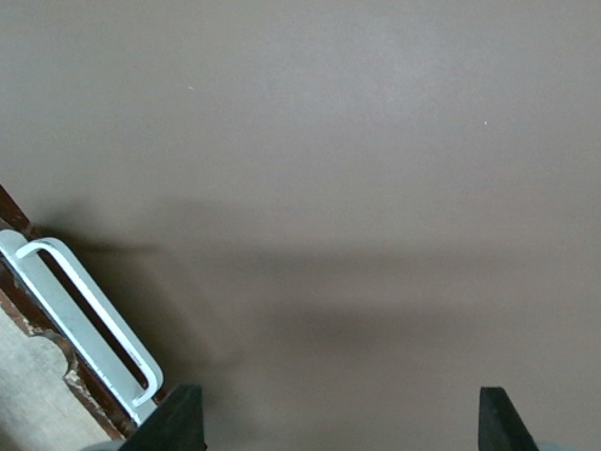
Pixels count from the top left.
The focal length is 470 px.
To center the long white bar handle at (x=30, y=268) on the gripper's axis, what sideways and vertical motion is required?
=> 272 mm to the left and 26 mm down
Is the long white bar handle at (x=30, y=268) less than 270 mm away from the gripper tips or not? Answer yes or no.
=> no
